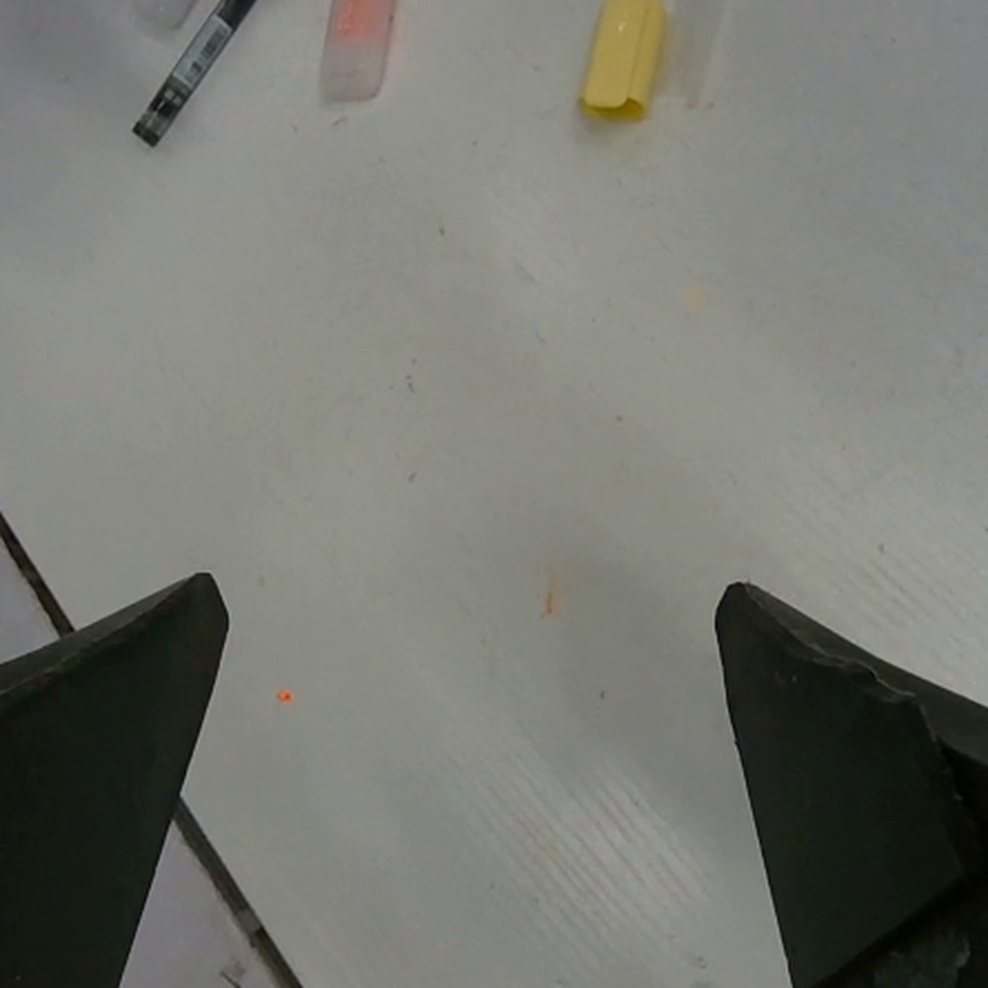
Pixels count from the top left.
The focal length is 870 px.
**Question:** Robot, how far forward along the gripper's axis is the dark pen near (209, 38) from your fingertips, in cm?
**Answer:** It's 28.5cm.

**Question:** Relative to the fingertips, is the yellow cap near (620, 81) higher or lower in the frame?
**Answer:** The yellow cap near (620, 81) is higher in the frame.

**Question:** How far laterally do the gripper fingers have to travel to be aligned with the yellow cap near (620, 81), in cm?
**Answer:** Roughly 4.3cm to the right for the yellow cap near (620, 81).

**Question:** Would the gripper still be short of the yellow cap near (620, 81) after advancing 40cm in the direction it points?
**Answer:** no

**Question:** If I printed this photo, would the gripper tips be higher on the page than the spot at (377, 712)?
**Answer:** Yes.

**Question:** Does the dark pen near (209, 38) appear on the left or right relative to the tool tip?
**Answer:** That's left.

